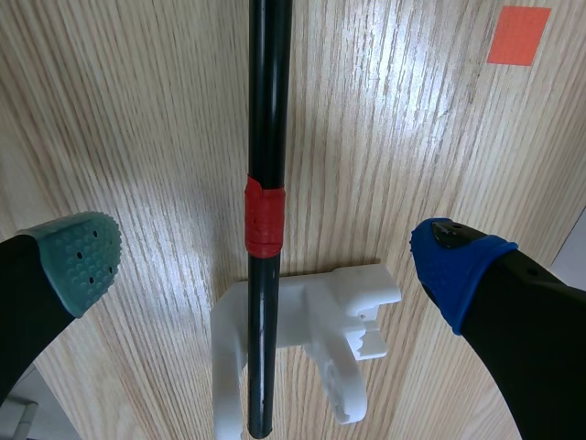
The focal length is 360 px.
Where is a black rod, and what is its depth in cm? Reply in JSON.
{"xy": [265, 138], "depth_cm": 10.1}
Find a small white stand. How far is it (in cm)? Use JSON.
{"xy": [316, 317], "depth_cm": 15.5}
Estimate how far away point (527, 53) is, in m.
0.133
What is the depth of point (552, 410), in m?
0.065
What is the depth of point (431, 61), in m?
0.127
